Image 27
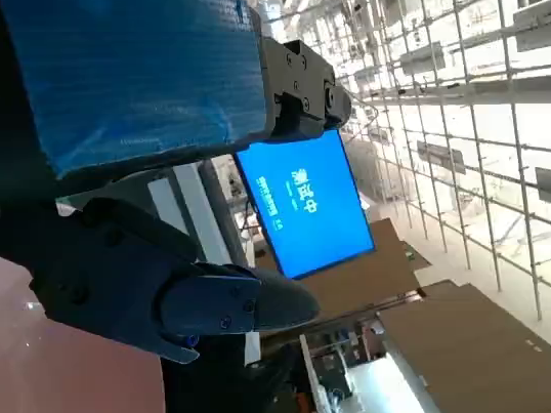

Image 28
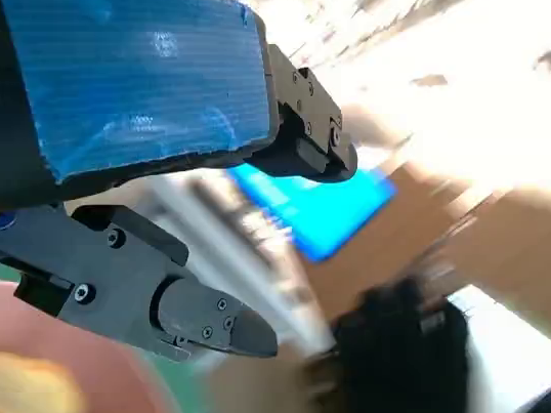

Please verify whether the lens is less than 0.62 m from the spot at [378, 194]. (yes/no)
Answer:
no
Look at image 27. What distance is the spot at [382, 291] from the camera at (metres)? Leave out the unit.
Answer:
3.83
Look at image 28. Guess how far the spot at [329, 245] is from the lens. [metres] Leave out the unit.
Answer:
1.33
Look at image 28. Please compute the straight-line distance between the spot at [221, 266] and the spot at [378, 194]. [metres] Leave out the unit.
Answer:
0.56
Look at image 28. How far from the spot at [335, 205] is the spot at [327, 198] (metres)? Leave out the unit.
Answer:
0.04
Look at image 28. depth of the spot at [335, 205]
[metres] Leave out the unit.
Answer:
1.32
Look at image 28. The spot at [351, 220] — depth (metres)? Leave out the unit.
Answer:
1.32
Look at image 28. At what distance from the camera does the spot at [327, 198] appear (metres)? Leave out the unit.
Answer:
1.31
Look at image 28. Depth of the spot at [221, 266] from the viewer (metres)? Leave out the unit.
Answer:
1.12
